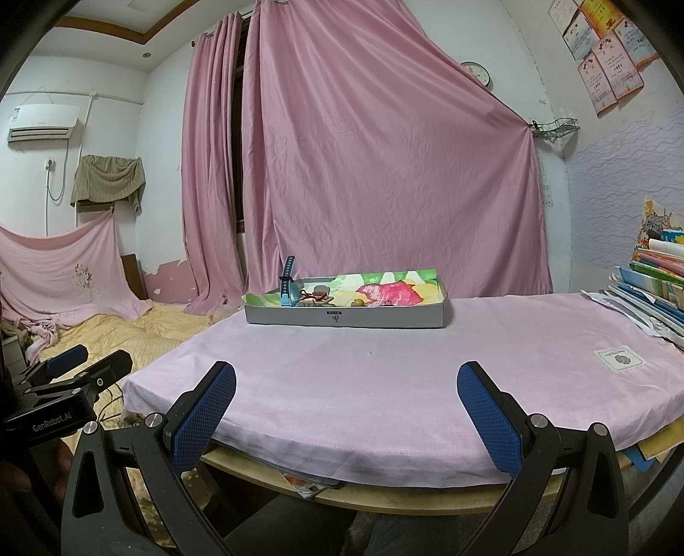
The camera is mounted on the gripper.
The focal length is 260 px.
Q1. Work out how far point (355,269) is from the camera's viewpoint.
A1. ~1.24 meters

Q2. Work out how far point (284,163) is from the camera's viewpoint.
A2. ~1.22 meters

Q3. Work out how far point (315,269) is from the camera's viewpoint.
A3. ~1.24 meters

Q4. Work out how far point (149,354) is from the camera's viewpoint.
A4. ~0.92 meters

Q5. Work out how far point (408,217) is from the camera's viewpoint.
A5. ~1.17 meters

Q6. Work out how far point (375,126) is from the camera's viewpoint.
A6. ~1.13 meters

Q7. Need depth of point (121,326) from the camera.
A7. ~1.29 meters

